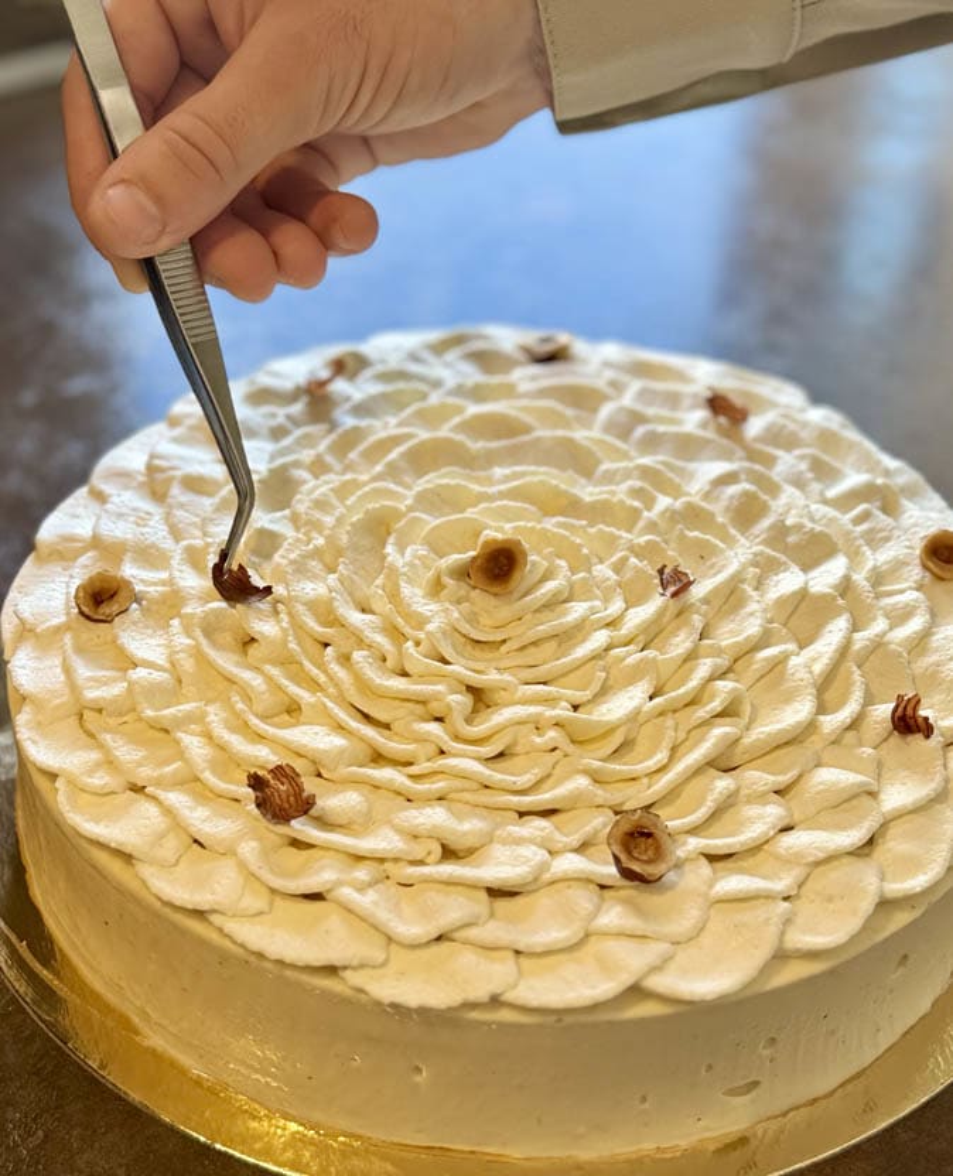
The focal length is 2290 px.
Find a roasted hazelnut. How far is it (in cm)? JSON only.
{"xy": [641, 845], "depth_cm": 46.6}
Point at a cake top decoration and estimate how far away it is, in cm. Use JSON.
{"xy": [280, 793], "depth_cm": 47.1}
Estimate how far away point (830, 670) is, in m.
0.515
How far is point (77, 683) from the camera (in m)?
0.509
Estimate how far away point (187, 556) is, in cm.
54.0
